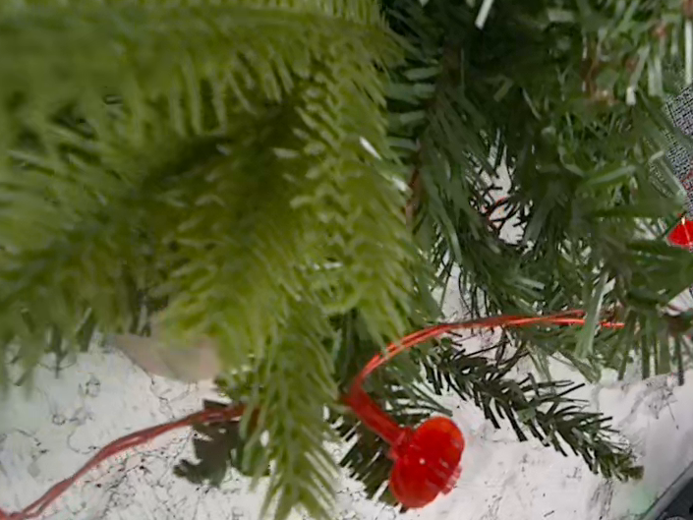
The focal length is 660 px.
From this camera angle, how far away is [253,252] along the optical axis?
0.358 ft

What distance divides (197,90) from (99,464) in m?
0.27

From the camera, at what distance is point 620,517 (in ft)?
1.58

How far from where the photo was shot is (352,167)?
11.6 centimetres

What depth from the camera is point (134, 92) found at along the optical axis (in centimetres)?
9.1

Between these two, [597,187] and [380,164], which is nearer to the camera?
[380,164]

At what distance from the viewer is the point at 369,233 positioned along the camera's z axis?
0.356 feet

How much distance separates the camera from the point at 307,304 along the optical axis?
0.378ft

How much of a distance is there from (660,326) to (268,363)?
0.267 ft

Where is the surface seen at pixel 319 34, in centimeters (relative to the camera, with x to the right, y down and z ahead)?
(-0.3, -3.7, 13.1)

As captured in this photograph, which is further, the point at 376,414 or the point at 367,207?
the point at 376,414

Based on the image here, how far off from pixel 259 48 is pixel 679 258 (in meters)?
0.09

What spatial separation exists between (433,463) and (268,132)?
0.07m

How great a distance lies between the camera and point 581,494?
467 millimetres

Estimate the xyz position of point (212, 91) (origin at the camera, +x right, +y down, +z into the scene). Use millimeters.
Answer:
(-17, -21, 105)

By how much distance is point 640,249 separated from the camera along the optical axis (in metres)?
0.14

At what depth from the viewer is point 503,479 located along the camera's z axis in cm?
43.4

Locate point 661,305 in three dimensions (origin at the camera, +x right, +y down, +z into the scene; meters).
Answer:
(0.068, 0.008, 0.133)

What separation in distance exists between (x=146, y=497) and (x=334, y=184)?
0.851ft

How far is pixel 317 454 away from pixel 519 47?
102mm

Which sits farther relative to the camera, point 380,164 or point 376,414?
point 376,414
